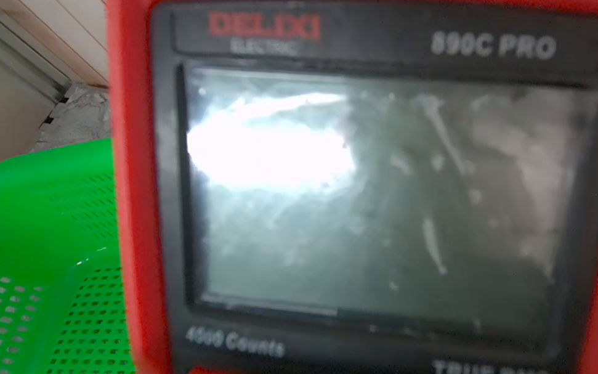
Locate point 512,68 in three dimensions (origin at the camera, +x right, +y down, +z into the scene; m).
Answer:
(0.027, -0.014, 0.048)

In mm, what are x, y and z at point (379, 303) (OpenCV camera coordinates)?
(12, 16, 62)

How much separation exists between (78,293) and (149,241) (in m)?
0.34

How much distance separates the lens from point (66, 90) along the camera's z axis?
585 mm

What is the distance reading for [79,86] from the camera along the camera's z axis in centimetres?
57.5

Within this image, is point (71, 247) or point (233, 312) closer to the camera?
point (233, 312)

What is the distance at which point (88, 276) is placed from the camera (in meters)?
0.37

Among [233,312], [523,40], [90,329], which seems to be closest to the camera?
[523,40]

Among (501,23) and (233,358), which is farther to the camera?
(233,358)

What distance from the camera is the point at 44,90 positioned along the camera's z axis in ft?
1.86

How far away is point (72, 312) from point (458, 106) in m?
0.37

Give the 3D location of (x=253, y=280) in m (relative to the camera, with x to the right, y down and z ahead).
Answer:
(-0.006, 0.013, 0.067)

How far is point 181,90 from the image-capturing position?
0.203ft

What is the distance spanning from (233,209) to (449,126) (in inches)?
1.32

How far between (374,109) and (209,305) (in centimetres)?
3.8

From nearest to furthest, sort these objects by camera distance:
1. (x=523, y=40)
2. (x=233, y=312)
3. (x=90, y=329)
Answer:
(x=523, y=40) < (x=233, y=312) < (x=90, y=329)

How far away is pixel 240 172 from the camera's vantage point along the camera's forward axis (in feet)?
0.21

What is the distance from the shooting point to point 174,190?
65 mm

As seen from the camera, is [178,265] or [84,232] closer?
[178,265]

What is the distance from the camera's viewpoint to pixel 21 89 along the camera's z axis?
0.55 metres

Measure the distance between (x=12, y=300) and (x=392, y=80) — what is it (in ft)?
1.22

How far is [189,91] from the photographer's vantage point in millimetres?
61
